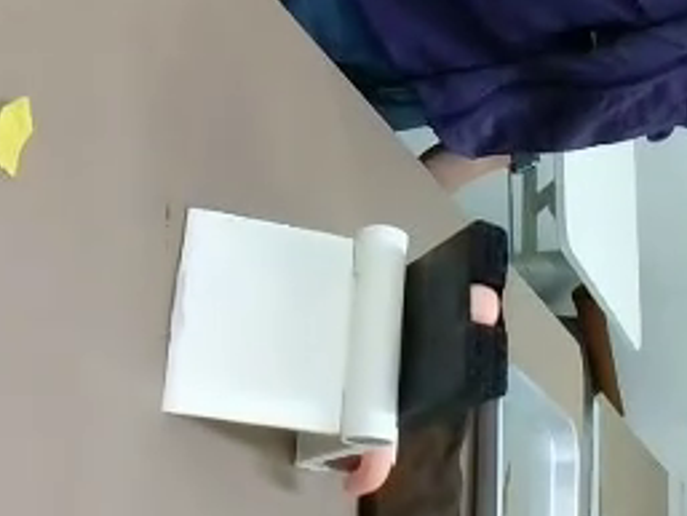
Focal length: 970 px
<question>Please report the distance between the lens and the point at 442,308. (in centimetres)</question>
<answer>45 cm</answer>
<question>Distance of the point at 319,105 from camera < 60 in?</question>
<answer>yes</answer>
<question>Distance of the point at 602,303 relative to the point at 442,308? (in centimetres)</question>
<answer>109 cm</answer>
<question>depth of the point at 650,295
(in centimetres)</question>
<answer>425 cm</answer>
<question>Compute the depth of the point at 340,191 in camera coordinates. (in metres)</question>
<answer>0.64 m</answer>
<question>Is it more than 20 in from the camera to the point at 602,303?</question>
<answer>yes</answer>
